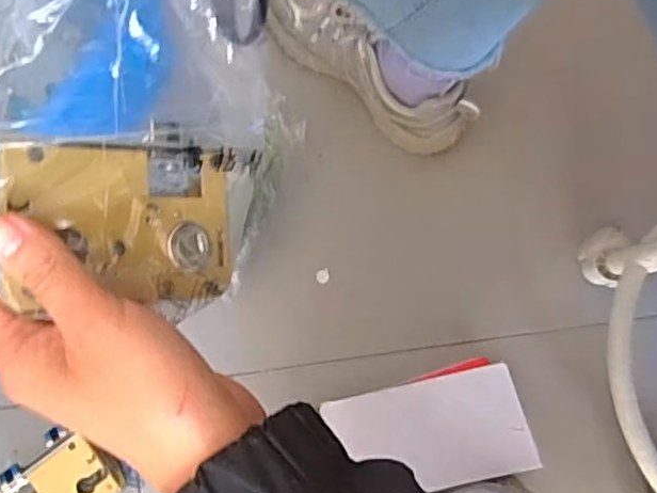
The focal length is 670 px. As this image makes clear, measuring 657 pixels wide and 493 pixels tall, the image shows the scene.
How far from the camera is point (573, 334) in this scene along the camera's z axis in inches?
27.22

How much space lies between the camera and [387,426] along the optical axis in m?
0.59

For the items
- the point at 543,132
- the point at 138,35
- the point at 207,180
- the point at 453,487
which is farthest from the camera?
the point at 543,132

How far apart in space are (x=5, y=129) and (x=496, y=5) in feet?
1.21

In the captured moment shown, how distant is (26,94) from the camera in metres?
0.21

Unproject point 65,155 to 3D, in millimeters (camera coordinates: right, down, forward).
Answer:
(-95, -33, 230)

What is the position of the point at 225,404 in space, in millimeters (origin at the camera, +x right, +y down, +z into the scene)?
(-33, 49, 207)

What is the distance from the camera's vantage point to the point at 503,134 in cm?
77.3

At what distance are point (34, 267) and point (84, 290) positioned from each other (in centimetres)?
1.9

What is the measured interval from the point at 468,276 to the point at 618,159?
22.5cm

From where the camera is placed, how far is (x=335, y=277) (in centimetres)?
66.2

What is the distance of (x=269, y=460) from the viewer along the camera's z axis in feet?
0.65

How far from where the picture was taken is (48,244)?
0.693 feet

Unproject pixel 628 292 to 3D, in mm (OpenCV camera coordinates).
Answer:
(247, 39, 618)

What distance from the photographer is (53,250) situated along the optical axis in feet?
0.69

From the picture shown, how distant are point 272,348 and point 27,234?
440 mm

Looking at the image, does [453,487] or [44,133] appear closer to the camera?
[44,133]

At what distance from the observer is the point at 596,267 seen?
66.5 cm

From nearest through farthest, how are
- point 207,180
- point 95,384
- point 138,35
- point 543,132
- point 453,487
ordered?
point 95,384 < point 138,35 < point 207,180 < point 453,487 < point 543,132

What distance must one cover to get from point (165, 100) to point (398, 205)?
48.3cm

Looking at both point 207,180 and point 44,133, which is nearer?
point 44,133

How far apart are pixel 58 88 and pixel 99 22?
2.6 centimetres

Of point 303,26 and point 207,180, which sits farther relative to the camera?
point 303,26
